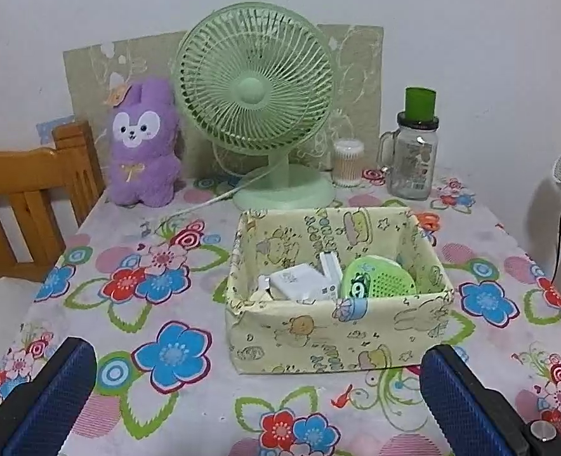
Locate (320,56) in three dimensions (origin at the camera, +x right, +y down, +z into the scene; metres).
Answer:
(0.053, -0.217, 0.461)

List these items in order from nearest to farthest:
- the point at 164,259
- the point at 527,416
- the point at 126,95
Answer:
the point at 527,416 < the point at 164,259 < the point at 126,95

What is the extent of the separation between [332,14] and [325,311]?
1.799 ft

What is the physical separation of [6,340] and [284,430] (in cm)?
43.8

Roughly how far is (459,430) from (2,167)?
877mm

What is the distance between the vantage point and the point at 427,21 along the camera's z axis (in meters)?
0.63

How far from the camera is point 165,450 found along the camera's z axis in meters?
0.29

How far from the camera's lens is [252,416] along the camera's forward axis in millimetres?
323

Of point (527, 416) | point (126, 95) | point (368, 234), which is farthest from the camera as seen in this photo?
point (126, 95)

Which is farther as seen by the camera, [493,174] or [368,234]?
[493,174]

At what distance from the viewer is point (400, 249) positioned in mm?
440

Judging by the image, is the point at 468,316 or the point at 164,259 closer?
the point at 468,316

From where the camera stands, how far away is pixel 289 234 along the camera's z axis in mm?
444

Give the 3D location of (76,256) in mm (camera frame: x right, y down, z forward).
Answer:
(-312, 43, 540)

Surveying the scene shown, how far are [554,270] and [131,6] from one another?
3.464 ft

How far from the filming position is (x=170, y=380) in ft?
1.17

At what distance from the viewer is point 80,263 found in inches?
20.61

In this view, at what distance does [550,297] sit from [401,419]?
0.29 metres

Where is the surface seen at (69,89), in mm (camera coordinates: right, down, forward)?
(-405, -271, 644)

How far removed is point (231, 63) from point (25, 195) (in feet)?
1.86

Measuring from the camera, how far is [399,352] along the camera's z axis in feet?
1.12

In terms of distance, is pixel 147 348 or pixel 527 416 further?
pixel 147 348

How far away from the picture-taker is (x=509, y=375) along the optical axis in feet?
1.10
